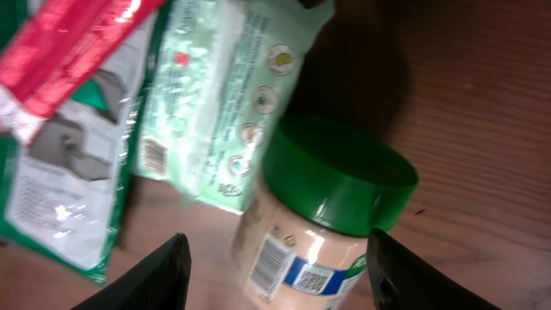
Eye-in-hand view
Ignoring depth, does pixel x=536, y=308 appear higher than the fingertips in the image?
no
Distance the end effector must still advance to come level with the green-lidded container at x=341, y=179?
about 14 millimeters
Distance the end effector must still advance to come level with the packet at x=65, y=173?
about 65 millimeters
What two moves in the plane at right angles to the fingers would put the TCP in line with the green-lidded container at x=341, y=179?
right: 24 millimeters / up: 22 millimeters
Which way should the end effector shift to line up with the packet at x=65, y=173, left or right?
left
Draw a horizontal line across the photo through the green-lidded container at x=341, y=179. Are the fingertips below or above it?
below
